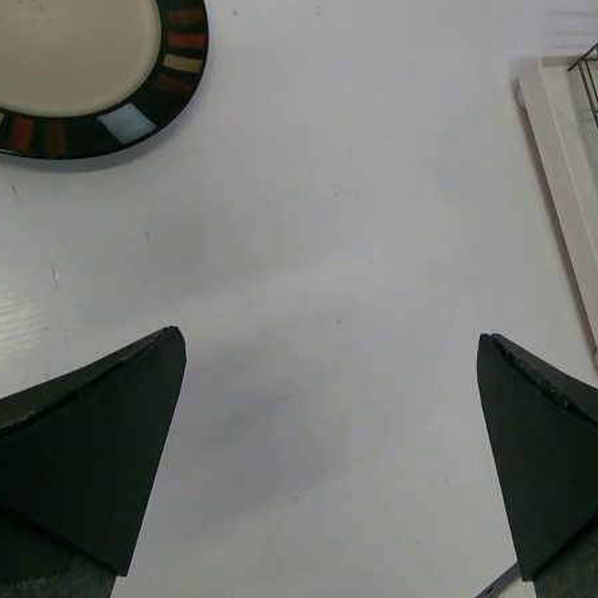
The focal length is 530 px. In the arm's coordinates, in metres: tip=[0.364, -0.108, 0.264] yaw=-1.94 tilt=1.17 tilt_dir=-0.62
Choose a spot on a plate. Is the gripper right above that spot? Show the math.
Plate: at (61, 57)
Where the gripper would land: (160, 371)
Error right in the image ~ -0.087 m
Error up in the image ~ 0.205 m
Image right, in the arm's axes = (cos(yaw), sin(yaw)) = (cos(-1.94), sin(-1.94)) = (-0.361, -0.933)
Image up, in the arm's axes = (-sin(yaw), cos(yaw)) = (0.933, -0.361)
Move = error right * image right + error up * image up = -0.087 * (-0.361, -0.933) + 0.205 * (0.933, -0.361) = (0.223, 0.007) m
Goal = tip + move = (0.364, -0.108) + (0.223, 0.007) = (0.587, -0.101) m
Length of the move = sqrt(0.223**2 + 0.007**2) = 0.223 m
Lined up (within 0.02 m)? 0.223 >= 0.02, so no
